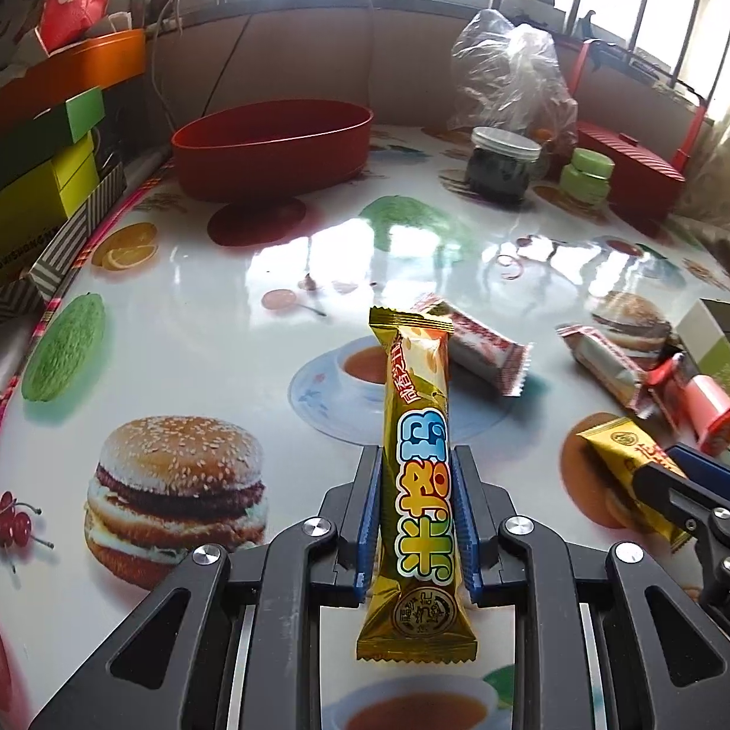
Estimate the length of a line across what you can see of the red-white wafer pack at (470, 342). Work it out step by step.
Physical size: about 2.4 cm
Edge pixels: (459, 364), (481, 323)
Apparent size = sqrt((481 - 459)^2 + (364 - 323)^2) = 47 px
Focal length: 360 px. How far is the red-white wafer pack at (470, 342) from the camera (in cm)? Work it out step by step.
Distance from the camera = focal length * physical size / apparent size = 360 * 2.4 / 47 = 18.4 cm
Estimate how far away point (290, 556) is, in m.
0.067
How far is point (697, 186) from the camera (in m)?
0.551
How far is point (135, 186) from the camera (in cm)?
29.9
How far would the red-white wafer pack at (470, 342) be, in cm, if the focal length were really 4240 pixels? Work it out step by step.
Distance from the camera = focal length * physical size / apparent size = 4240 * 2.4 / 47 = 216.5 cm
